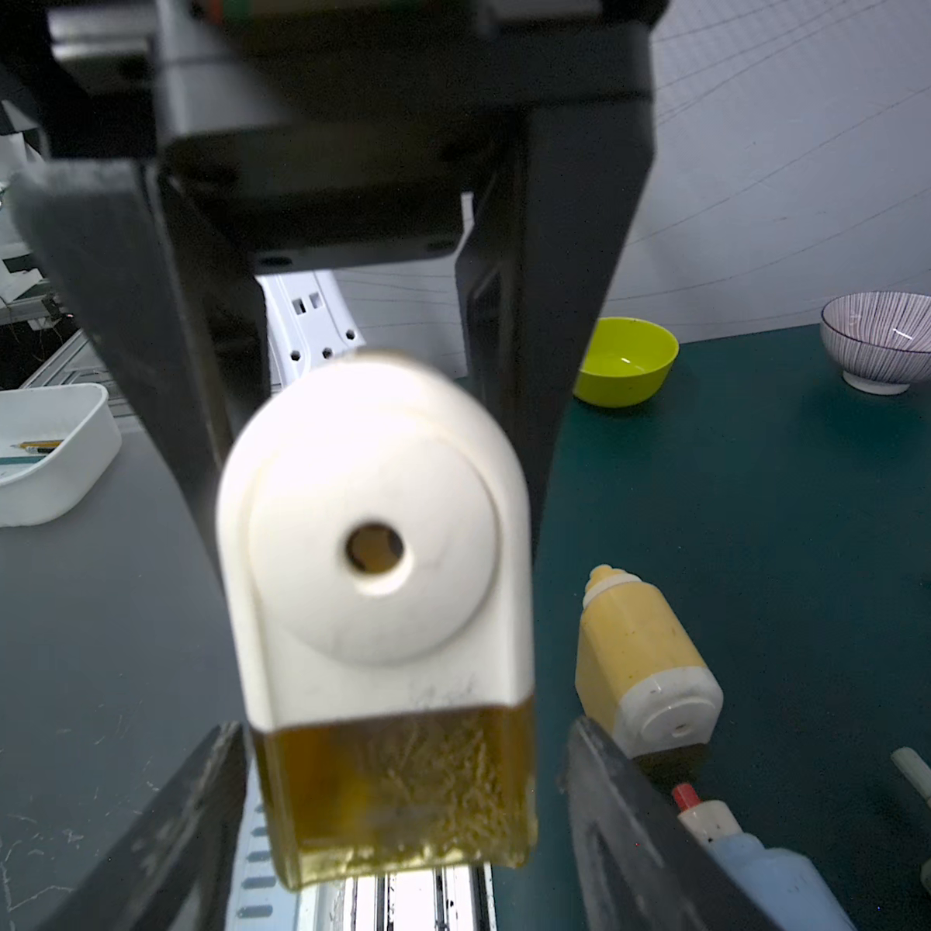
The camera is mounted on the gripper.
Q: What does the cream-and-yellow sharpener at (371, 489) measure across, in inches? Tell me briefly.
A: The real-world width of the cream-and-yellow sharpener at (371, 489) is close to 1.7 inches.
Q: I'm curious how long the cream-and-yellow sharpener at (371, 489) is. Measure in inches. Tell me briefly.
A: Judging from the image, the cream-and-yellow sharpener at (371, 489) is about 3.1 inches long.
